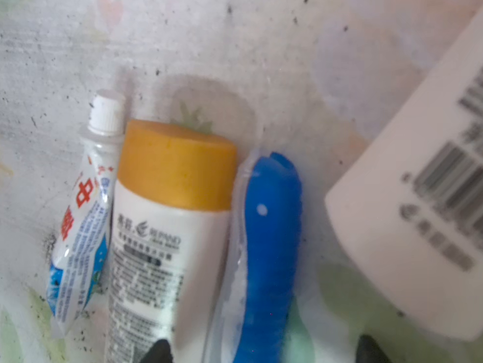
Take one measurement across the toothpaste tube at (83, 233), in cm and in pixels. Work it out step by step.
Physical size ≈ 10.1 cm
Edge pixels: (60, 337), (116, 94)
Size in the image = √((116 − 60)² + (337 − 94)²) = 249 px
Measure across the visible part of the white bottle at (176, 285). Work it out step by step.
Physical size ≈ 3.6 cm
Edge pixels: (112, 277), (216, 290)
Size in the image = √((216 − 112)² + (290 − 277)²) = 105 px
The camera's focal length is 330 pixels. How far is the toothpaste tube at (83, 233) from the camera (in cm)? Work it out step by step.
Depth = focal length × physical size / size in the image = 330 × 10.1 / 249 = 13.4 cm
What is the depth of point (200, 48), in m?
0.11
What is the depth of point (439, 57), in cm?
8.0
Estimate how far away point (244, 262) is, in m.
0.10
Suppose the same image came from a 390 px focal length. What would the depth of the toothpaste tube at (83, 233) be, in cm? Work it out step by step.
Depth = focal length × physical size / size in the image = 390 × 10.1 / 249 = 15.8 cm
